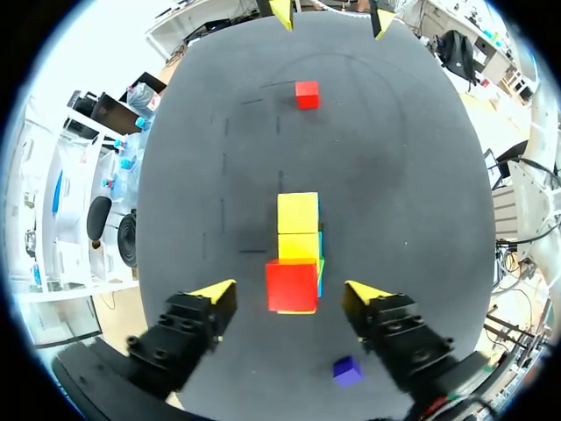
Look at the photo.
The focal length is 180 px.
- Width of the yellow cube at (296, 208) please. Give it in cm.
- 3.0 cm
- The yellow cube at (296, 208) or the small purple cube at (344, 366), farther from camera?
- The small purple cube
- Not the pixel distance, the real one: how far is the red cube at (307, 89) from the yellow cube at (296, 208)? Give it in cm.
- 18.5 cm
